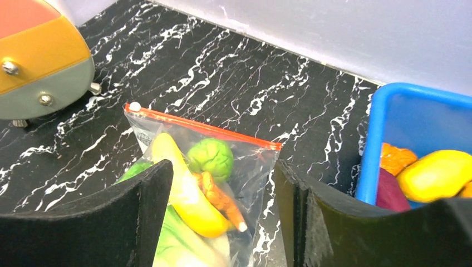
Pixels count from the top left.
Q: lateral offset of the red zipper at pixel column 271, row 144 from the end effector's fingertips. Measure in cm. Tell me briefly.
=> 7.4 centimetres right, approximately.
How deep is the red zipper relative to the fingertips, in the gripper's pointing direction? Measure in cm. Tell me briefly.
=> 17.9 centimetres ahead.
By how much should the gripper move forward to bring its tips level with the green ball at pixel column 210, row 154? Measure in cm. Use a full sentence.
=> The green ball at pixel column 210, row 154 is 10.5 centimetres ahead.
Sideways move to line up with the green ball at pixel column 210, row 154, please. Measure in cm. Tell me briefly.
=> It comes to 2.4 centimetres left.
